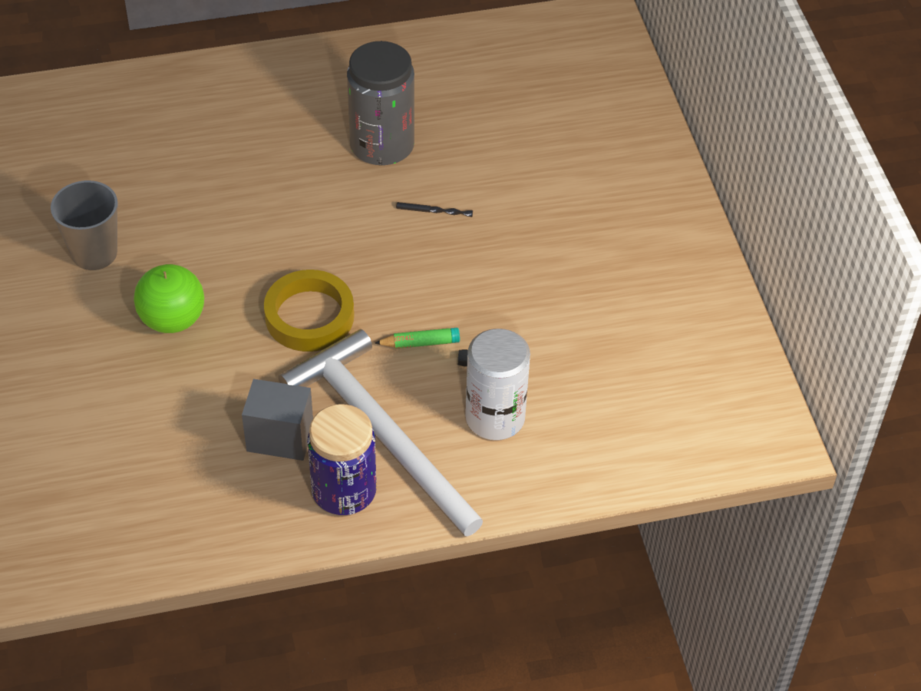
Find the depth of the can at <496, 384>. [metres] Answer in JSON.
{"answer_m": 1.9}
How far away from the viewer does the jar at <342, 459> sit (metres)? Answer in JSON.
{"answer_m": 1.8}
Distance between the jar at <342, 459> and the can at <496, 384> please
[metres] Answer in JSON.
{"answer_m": 0.2}
Which is farther away in this picture, the point at <371, 580> or the block at <277, 419>? Answer in JSON.
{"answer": "point at <371, 580>"}
I'd like the distance from the camera to the point at <791, 540>. [metres] Answer in JSON.
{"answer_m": 2.2}
From the block at <277, 419>, how far is the marker at <421, 338> (metres)? Answer in JSON.
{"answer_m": 0.2}
